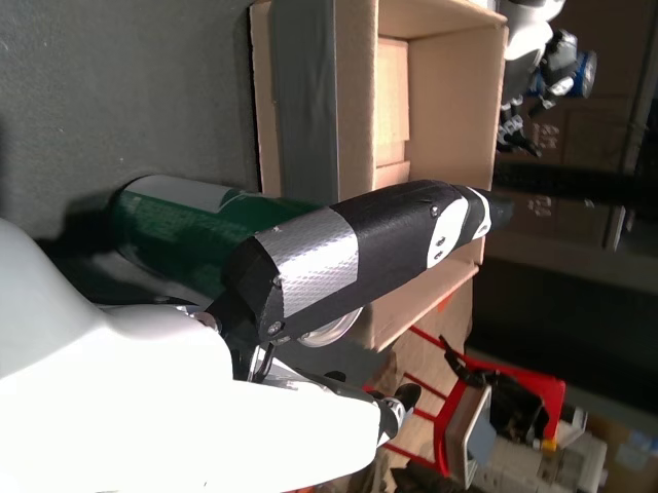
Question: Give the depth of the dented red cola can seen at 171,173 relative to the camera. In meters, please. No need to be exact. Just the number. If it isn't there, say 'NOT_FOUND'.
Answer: NOT_FOUND

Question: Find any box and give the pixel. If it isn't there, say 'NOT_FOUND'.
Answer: 318,83

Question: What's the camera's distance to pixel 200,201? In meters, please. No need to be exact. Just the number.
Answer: 0.17

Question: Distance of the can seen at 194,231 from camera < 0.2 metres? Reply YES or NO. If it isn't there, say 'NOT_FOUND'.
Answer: YES

